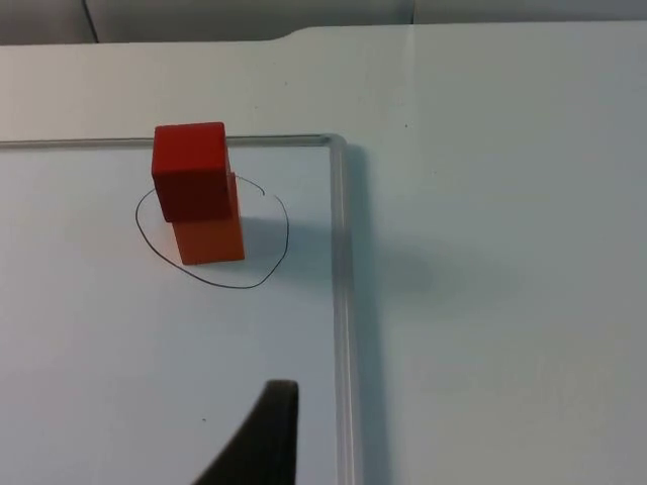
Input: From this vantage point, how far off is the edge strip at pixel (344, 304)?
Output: 460 mm
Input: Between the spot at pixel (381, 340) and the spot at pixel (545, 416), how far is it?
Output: 118 mm
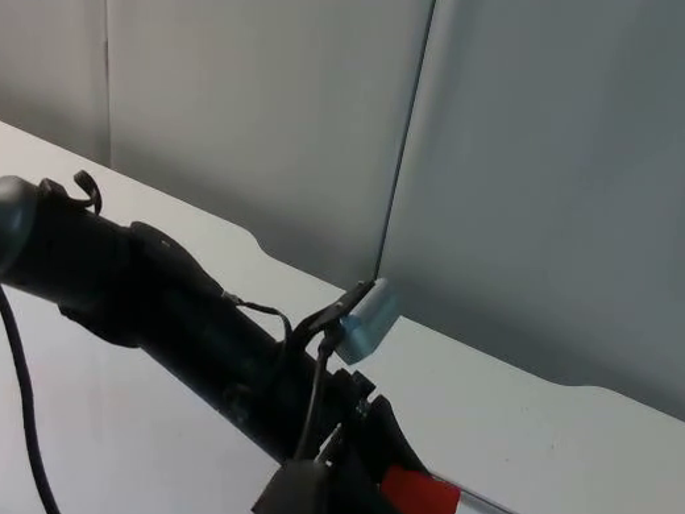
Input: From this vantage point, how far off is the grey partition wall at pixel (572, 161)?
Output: 733 mm
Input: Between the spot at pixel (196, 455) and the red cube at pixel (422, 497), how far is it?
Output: 210 mm
